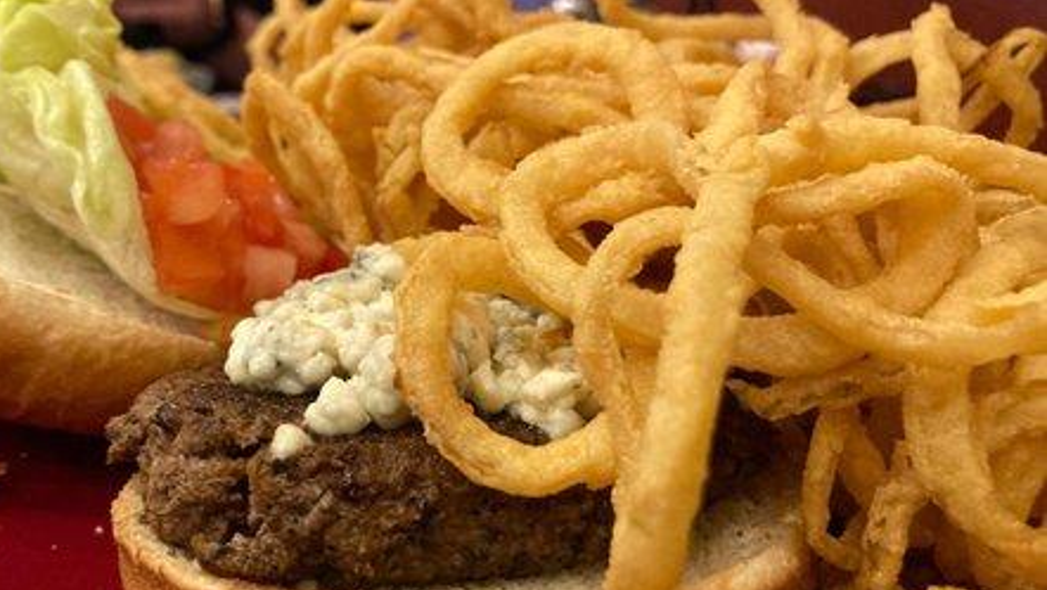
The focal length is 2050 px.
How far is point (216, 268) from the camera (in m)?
0.423
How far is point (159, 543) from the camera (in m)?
0.343
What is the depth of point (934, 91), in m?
0.390
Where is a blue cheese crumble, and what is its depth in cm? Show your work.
Location: (358, 354)
Edge pixels: (235, 335), (581, 377)
Apparent size = √((581 − 235)² + (377 − 335)²) = 349 px
Physical size ≈ 5.8 cm
Distance from the camera = focal length × physical size ÷ apparent size = 2050 × 5.8 ÷ 349 = 34.1 cm
